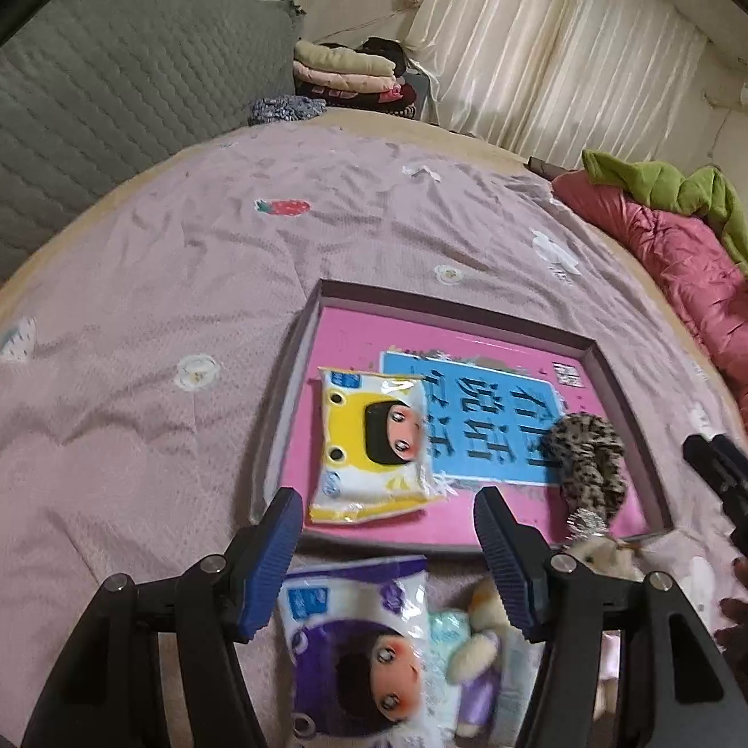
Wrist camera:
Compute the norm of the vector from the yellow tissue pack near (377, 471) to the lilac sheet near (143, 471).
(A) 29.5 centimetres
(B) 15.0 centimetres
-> B
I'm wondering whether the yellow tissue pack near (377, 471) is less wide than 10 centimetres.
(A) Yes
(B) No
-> A
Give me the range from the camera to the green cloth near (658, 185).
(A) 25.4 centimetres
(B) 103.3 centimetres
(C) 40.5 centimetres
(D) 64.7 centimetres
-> D
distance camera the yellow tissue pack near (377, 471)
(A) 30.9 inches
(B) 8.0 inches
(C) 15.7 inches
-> B
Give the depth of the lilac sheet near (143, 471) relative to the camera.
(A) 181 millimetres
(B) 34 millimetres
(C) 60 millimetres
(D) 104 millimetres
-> A
